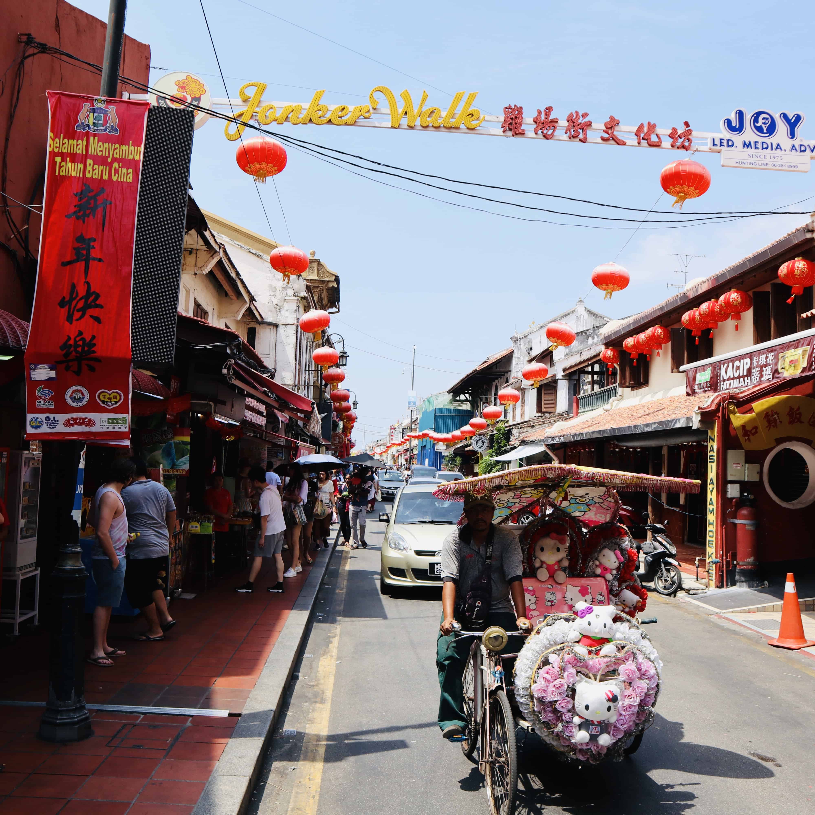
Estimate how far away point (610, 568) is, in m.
5.473
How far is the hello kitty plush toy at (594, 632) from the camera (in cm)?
407.4
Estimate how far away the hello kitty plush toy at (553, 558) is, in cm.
530.9
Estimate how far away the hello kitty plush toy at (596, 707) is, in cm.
385.2
